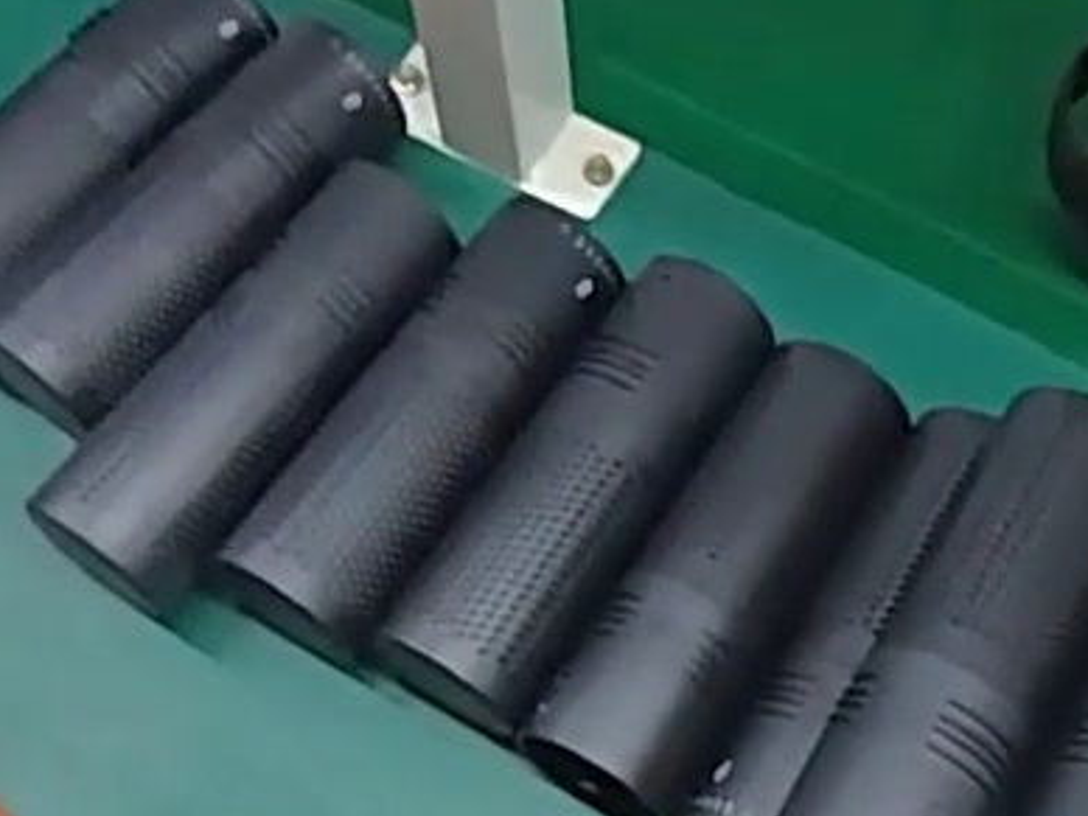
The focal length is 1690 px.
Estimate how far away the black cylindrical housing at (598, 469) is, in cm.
55.9
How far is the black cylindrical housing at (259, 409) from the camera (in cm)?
57.3
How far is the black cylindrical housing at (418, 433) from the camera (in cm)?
57.1
